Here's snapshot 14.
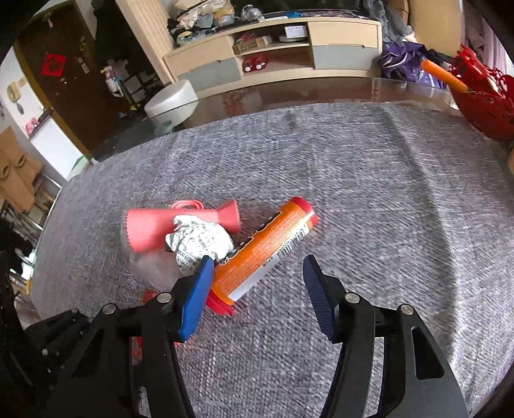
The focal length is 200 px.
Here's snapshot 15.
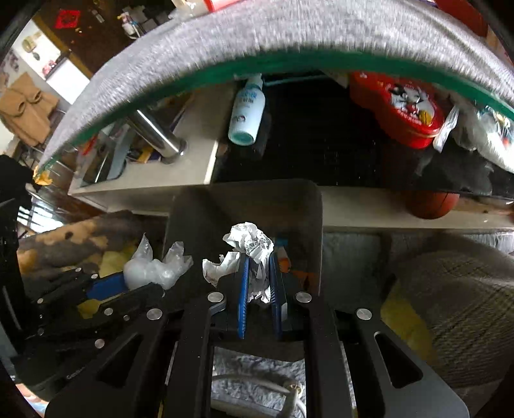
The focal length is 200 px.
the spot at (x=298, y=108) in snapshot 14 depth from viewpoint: 244 mm
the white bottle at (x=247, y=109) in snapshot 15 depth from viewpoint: 241 mm
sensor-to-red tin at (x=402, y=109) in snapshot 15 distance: 171 mm
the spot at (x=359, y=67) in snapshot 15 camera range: 63 mm
